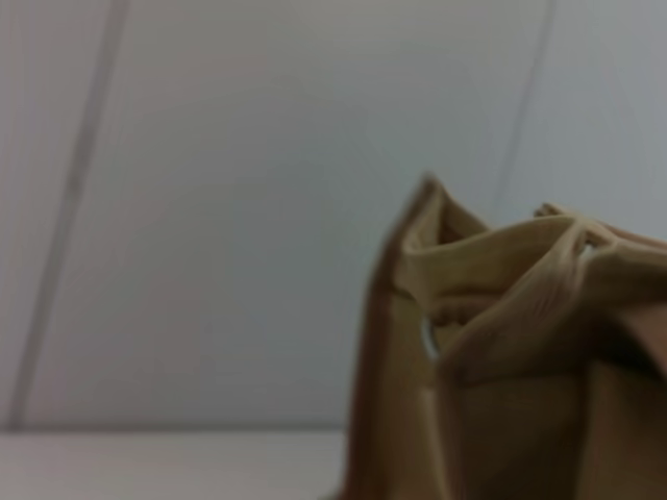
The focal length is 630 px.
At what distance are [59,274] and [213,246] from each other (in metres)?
0.121

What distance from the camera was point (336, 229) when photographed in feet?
1.945

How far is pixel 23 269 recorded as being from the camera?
0.477 meters

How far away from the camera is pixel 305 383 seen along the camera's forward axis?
2.028 ft

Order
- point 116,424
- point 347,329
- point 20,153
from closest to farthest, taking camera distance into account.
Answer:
point 20,153 → point 116,424 → point 347,329

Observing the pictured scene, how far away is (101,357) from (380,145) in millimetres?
308

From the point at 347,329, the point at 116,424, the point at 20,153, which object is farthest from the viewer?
the point at 347,329

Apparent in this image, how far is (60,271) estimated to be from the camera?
1.608 ft

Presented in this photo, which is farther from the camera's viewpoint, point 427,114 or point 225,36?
point 427,114

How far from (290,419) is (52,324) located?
24.0cm

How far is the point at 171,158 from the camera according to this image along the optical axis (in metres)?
0.509

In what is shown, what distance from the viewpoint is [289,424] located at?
622 millimetres

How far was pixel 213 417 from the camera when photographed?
1.906 ft

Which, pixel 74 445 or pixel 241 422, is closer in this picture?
pixel 74 445

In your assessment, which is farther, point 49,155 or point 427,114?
point 427,114

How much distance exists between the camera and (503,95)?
2.144 feet

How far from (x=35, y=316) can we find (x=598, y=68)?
0.628 meters

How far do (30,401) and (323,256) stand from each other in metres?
0.271

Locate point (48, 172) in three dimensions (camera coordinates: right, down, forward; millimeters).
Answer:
(-203, -59, 469)

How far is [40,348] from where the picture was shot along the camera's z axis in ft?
1.649

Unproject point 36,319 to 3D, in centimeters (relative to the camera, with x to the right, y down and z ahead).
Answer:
(-22.3, 5.1, 49.4)

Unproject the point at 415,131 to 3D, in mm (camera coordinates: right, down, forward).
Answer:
(85, -116, 609)

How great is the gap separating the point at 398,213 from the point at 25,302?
13.32 inches
